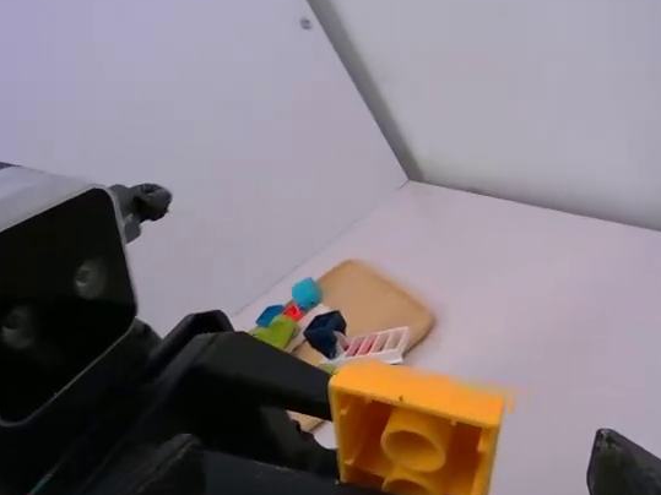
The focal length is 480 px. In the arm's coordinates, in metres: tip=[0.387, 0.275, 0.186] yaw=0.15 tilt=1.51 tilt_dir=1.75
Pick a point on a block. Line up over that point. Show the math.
Block: pixel (416, 430)
Spot straight below the gripper: (404, 470)
Gap right in the image ≈ 0.007 m
Gap up in the image ≈ 0.000 m
Image right, in the arm's axes = (cos(yaw), sin(yaw)) = (cos(0.15), sin(0.15)) = (0.989, 0.149)
Image up, in the arm's axes = (-sin(yaw), cos(yaw)) = (-0.149, 0.989)
Move = gap right × image right + gap up × image up = 0.007 × (0.989, 0.149) + 0.000 × (-0.149, 0.989) = (0.007, 0.001) m
Target = tip + move = (0.387, 0.275) + (0.007, 0.001) = (0.394, 0.276) m
Distance to move = √(0.007² + 0.001²) = 0.007 m
Lined up already (within 0.02 m)? 0.007 < 0.02, so yes
